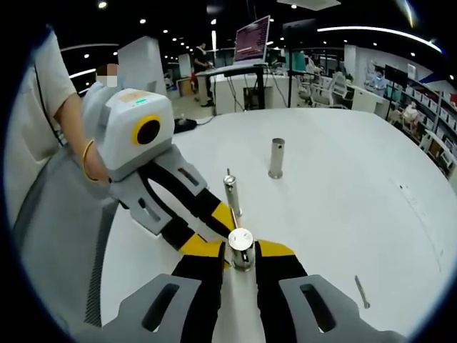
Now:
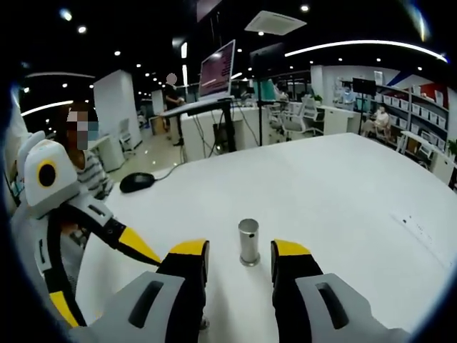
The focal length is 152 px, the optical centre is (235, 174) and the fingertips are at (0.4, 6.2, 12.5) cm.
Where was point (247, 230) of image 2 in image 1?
[278, 143]
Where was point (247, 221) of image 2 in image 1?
[277, 139]
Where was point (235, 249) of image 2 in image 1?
[265, 169]
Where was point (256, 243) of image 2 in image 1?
[281, 158]
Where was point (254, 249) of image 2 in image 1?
[279, 163]
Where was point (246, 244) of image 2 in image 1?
[275, 157]
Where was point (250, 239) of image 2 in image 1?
[278, 150]
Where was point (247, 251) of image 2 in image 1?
[274, 164]
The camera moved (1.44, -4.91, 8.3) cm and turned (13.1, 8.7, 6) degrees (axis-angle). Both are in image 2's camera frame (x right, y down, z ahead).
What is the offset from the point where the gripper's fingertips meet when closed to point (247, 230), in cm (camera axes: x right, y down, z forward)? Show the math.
Same point in image 1: (278, 143)
Lens distortion: too large to triangulate
Depth ≈ 13.1 cm
Right of the camera ≈ 1.1 cm
Down from the camera ≈ 5.1 cm
From the fingertips = (right, down, depth) − fingertips = (1.1, 5.1, 13.1) − (0.4, 6.2, 12.5) = (0.7, -1.1, 0.6) cm
Would closing now pinch that exact spot? maybe
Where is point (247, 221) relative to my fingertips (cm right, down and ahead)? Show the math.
Same point in image 1: (277, 139)
Lens distortion: too large to triangulate
Depth ≈ 14.1 cm
Right of the camera = (x − centre x) × depth ÷ focal length = (247 − 235) × 14.1 ÷ 152 = 1.1 cm
Down from the camera = (y − centre y) × depth ÷ focal length = (221 − 174) × 14.1 ÷ 152 = 4.4 cm
From the fingertips = (right, down, depth) − fingertips = (1.1, 4.4, 14.1) − (0.4, 6.2, 12.5) = (0.7, -1.8, 1.6) cm
Would closing now pinch that exact spot? no
